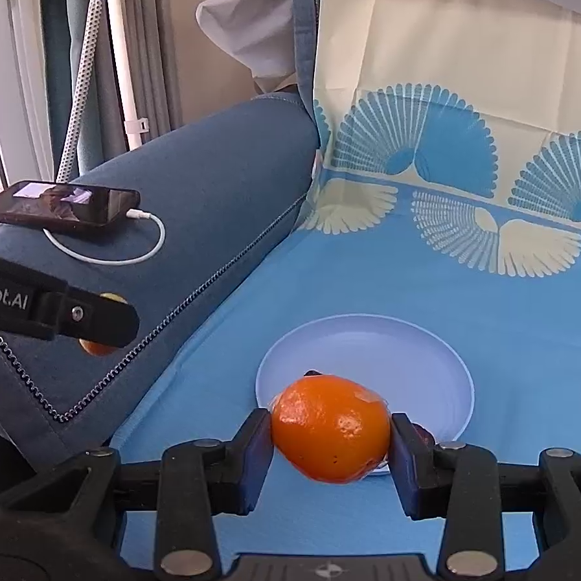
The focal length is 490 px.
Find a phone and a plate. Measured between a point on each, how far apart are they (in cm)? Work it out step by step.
Phone: pixel (48, 206), depth ~ 39.8 cm
Plate: pixel (423, 379), depth ~ 46.2 cm
Offset across the image ~ 39.4 cm
Depth offset = 46.2 - 39.8 = 6.4 cm
Distance = sqrt(offset across the image**2 + depth offset**2) = sqrt(39.4**2 + 6.4**2) = 39.9 cm
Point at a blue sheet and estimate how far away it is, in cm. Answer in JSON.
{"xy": [523, 390], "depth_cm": 45.7}
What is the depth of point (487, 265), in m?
0.642
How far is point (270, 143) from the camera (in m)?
0.663
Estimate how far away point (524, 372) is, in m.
0.479
